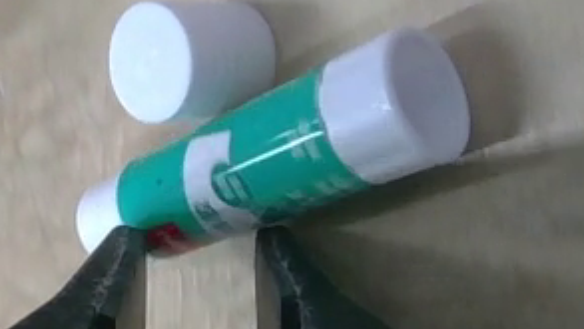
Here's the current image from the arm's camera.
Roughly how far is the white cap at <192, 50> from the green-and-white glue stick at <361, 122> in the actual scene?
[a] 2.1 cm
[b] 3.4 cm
[b]
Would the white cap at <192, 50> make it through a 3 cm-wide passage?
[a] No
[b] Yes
[b]
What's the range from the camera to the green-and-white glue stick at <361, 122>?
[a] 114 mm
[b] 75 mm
[a]
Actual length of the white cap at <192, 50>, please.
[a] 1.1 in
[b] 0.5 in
[a]
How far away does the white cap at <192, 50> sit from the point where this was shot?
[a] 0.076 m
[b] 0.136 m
[b]
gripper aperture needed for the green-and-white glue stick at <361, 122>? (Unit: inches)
0.7 in
